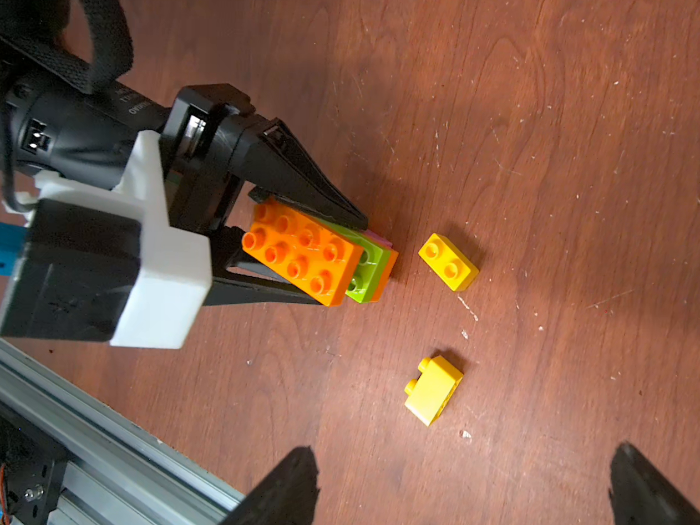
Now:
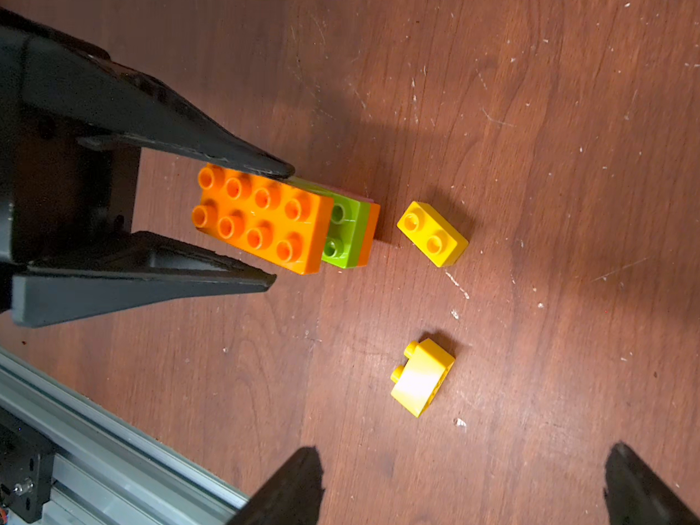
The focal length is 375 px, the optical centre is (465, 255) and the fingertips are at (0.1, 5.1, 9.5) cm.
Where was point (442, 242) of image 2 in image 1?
[457, 269]
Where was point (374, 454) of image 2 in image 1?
[384, 464]
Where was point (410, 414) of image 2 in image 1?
[420, 426]
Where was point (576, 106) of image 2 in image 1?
[573, 160]
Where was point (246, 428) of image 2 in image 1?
[262, 438]
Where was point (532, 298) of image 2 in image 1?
[534, 322]
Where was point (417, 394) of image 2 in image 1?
[428, 407]
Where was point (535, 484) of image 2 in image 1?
[533, 494]
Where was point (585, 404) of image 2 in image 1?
[579, 418]
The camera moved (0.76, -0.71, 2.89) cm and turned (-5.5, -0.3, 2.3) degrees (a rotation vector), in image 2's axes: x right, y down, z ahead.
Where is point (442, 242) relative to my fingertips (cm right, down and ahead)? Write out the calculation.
In image 1: (457, 269)
Lens distortion: small
Corrected for the turn = (457, 269) rotated by (5.5, 0.3, -2.3) degrees = (459, 233)
Parallax in x = 459 - 442 = 17 px
Pixels from centre = 459 - 465 = -6 px
Depth = (focal length × move right - pixels from centre × move ahead) / parallax = (375 × 0.76 - (-6) × 2.89) / 17 = (285 - (-17.34)) / 17 = 302.34 / 17 = 17.8 cm
Right of the camera = (x - centre x) × depth / focal length = (442 - 465) × 17.8 / 375 = -1.1 cm
Down from the camera = (y - centre y) × depth / focal length = (242 - 255) × 17.8 / 375 = -0.6 cm
Offset = (right, down, depth) - fingertips = (-1.1, -0.6, 17.8) - (0.1, 5.1, 9.5) = (-1.2, -5.7, 8.3) cm
Between the fingers? no
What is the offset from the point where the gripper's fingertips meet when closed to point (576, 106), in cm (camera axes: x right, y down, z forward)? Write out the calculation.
In image 1: (573, 160)
Lens distortion: small, but non-square pixels can throw off triangulation
Estimated depth ≈ 17.7 cm
Right of the camera ≈ 5.3 cm
Down from the camera ≈ -6.6 cm
Offset = (right, down, depth) - fingertips = (5.3, -6.6, 17.7) - (0.1, 5.1, 9.5) = (5.2, -11.7, 8.2) cm
Between the fingers? no
